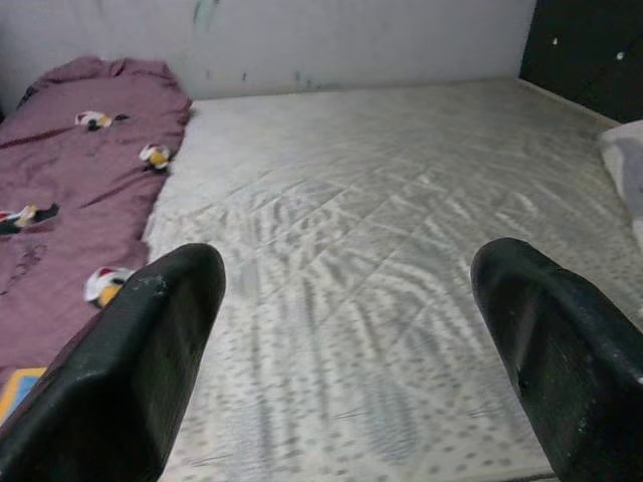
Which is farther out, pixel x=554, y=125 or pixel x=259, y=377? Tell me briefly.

Probably pixel x=554, y=125.

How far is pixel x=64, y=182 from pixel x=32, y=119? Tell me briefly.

Looks like 14.8 inches.

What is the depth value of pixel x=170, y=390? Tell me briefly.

Roughly 2.9 inches.

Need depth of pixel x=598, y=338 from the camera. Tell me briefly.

Maybe 2.5 inches.

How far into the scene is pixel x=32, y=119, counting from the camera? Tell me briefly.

I'd estimate 42.8 inches.

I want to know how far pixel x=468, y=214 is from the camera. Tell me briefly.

The camera is 30.9 inches from pixel x=468, y=214.

